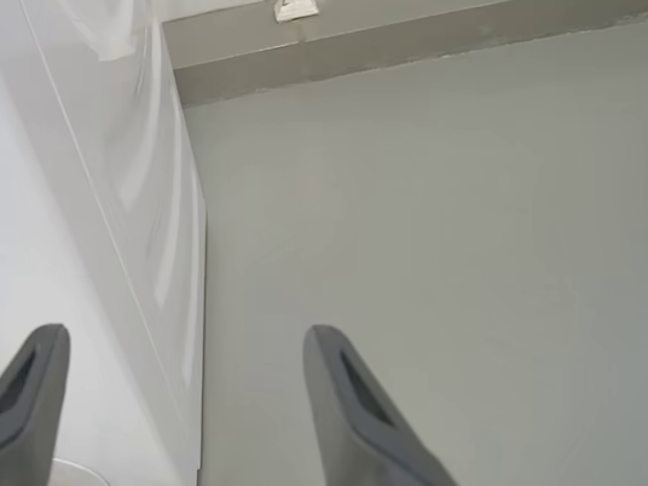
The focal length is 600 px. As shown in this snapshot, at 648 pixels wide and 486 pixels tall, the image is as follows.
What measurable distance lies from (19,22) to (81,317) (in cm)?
14.8

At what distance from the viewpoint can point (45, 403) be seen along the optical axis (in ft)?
0.27

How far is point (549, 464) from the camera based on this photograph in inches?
20.39

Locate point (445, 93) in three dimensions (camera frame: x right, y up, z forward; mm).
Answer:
(175, 225, 1006)

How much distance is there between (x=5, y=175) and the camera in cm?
24.0

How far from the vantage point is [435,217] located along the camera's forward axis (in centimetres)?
77.4

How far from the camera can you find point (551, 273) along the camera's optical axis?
68.4 centimetres

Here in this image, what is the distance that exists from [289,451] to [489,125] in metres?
0.58

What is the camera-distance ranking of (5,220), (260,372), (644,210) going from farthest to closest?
(644,210)
(260,372)
(5,220)

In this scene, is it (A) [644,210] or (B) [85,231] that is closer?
(B) [85,231]

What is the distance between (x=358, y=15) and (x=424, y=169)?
0.40 m

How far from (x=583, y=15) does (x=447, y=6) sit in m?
0.21

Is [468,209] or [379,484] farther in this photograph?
[468,209]

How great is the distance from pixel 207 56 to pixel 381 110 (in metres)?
0.33

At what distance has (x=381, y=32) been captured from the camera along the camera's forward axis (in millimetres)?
1069

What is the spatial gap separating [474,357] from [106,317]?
1.300 ft

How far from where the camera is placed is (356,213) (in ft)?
2.60

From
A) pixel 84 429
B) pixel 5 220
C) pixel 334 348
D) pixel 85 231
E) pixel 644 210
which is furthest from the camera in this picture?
pixel 644 210

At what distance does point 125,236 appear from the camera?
0.36m

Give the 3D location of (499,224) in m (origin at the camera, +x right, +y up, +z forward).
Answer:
(0.192, 0.019, 0.752)

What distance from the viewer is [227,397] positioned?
1.893 feet

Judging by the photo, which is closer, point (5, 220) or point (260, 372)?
point (5, 220)

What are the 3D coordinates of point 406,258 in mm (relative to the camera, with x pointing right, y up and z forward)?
(89, -19, 722)
